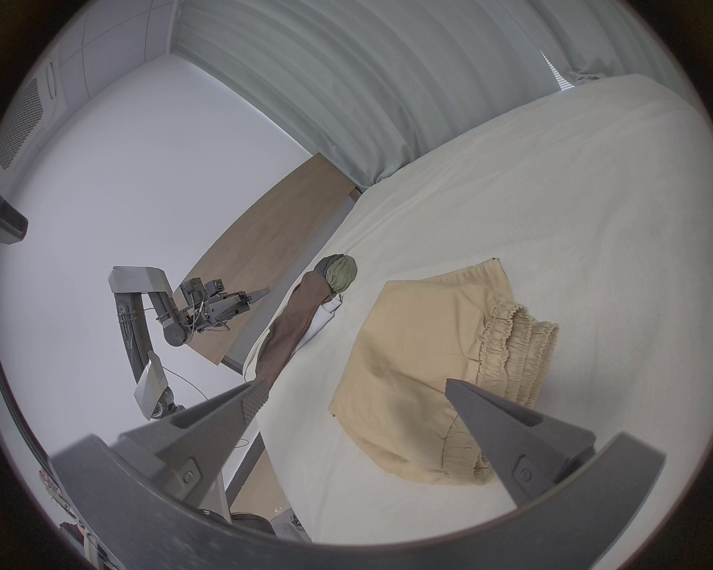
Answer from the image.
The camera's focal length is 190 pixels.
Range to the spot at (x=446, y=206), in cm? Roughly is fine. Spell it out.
forty-three centimetres
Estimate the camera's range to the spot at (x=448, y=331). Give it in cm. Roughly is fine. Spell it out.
twenty-one centimetres
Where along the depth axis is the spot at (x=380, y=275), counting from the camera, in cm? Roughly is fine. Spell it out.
forty-six centimetres
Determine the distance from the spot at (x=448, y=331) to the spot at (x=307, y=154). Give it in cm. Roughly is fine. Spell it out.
one hundred fifty-seven centimetres
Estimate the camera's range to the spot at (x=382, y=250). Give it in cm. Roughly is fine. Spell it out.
fifty-three centimetres
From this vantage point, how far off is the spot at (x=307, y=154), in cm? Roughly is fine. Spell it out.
one hundred twenty-seven centimetres
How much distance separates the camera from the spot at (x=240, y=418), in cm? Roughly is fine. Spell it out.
six centimetres
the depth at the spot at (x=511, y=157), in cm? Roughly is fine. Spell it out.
thirty-four centimetres
